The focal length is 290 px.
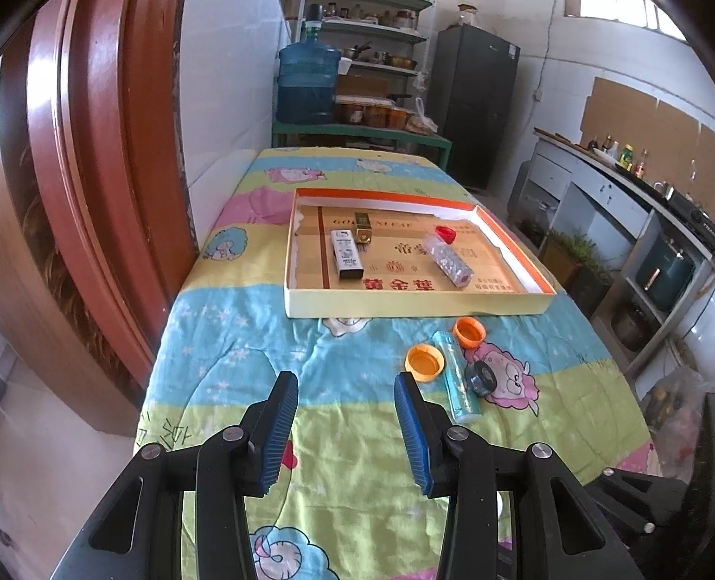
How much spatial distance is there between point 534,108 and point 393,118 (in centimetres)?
157.3

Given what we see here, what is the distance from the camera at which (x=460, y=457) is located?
65mm

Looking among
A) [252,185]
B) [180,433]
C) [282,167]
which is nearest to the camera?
[180,433]

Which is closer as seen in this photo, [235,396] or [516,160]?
[235,396]

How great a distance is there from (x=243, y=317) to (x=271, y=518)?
0.166m

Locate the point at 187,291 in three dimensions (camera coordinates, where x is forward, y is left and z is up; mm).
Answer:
(253, 171, 0)

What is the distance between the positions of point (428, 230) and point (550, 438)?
1.019ft

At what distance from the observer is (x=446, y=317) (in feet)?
0.892

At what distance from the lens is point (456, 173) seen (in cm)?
220.4

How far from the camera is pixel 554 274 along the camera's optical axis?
49.64 inches

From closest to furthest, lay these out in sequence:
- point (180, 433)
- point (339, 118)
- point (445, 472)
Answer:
point (445, 472) → point (180, 433) → point (339, 118)

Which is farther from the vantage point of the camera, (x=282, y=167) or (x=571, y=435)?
(x=282, y=167)

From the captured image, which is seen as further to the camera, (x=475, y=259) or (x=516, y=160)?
(x=516, y=160)

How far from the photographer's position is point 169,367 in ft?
0.606

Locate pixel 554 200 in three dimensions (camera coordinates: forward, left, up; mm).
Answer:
(1289, -1117, 522)

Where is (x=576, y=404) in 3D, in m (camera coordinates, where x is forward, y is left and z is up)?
(0.201, -0.215, -0.107)

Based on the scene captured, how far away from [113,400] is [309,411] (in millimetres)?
499

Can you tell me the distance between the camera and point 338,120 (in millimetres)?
1127

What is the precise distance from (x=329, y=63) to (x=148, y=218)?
1145mm

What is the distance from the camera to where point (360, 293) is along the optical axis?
0.233 metres

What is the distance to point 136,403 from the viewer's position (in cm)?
40.2

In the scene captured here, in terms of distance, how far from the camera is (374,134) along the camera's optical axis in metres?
1.119

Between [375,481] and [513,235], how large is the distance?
476 mm
